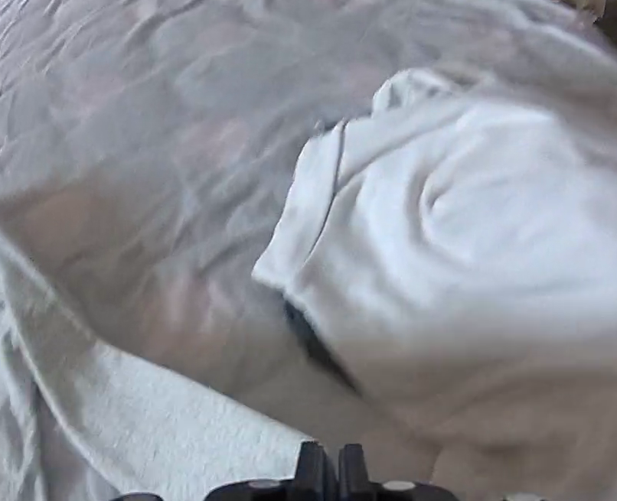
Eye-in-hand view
Input: Straight-line distance, the white garment at (497, 281) to pixel (89, 286)?
Output: Approx. 299 millimeters
Input: Compare the white garment at (497, 281) with pixel (381, 13): which one is closer to the camera?
Output: The white garment at (497, 281)
Input: I wonder if pixel (423, 339) is further away from the camera than pixel (112, 314).
Output: No
Input: What's the range from the camera to pixel (94, 183)?
Output: Approx. 497 millimeters
